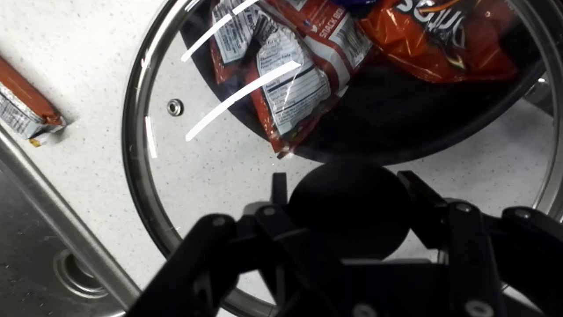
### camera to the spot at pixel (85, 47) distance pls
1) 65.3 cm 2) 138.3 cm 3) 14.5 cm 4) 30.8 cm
4) 30.8 cm

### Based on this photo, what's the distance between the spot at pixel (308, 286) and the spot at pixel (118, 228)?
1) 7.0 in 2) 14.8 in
2) 14.8 in

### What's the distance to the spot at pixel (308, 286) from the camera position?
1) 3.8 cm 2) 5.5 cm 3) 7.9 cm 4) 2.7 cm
3) 7.9 cm

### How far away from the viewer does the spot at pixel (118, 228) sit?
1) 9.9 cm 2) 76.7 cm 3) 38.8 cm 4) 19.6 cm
3) 38.8 cm

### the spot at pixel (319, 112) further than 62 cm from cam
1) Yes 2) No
2) No

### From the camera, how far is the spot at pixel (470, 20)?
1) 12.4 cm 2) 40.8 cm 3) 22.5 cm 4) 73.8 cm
3) 22.5 cm

